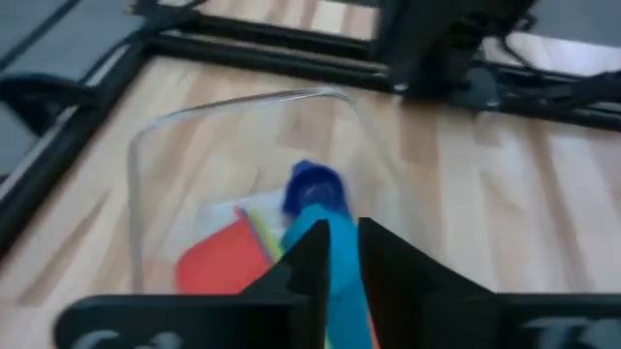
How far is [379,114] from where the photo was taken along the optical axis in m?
0.365

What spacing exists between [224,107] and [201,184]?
0.337 feet

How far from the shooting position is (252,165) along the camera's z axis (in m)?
0.314

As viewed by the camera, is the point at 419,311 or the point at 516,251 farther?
the point at 516,251

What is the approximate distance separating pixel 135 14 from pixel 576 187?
0.565m

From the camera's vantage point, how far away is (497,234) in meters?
0.292

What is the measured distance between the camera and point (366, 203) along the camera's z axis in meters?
0.300

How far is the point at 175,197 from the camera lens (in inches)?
11.31

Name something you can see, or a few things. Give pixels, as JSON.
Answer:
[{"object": "dark blue cup", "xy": [312, 184]}]

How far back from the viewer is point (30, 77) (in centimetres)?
29.4

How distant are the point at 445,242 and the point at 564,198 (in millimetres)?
147

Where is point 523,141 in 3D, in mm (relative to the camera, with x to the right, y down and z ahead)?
(242, -43, 360)

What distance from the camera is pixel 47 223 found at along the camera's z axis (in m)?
0.265

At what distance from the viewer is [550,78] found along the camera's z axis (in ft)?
1.259

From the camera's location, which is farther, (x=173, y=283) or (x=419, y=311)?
(x=173, y=283)

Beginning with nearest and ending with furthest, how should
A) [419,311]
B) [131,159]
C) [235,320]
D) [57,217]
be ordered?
1. [235,320]
2. [419,311]
3. [57,217]
4. [131,159]

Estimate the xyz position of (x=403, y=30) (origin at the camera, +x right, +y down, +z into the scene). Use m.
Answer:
(0.036, -0.059, 0.124)

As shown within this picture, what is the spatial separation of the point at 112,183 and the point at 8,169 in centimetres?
8.9
